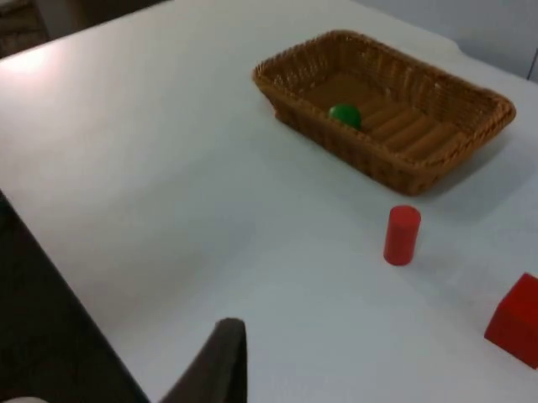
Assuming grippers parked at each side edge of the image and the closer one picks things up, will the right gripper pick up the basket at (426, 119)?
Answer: Yes
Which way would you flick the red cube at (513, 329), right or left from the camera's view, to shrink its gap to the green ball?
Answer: Left
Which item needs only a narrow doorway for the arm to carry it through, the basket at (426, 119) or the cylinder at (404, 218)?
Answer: The cylinder
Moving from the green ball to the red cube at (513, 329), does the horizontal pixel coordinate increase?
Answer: Yes
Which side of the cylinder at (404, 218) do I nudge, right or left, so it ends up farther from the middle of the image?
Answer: Left
